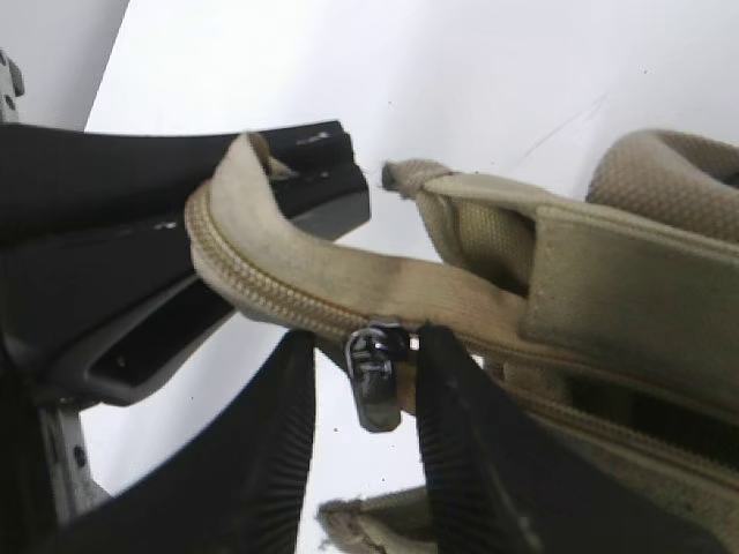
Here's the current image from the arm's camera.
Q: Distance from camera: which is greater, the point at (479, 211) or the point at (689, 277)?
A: The point at (479, 211)
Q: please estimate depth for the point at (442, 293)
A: 12 centimeters
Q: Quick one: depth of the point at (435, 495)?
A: 10 centimeters
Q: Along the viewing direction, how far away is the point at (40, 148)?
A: 12 centimeters
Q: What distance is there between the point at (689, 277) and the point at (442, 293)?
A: 5 centimeters
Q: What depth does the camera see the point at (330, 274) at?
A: 12 centimeters
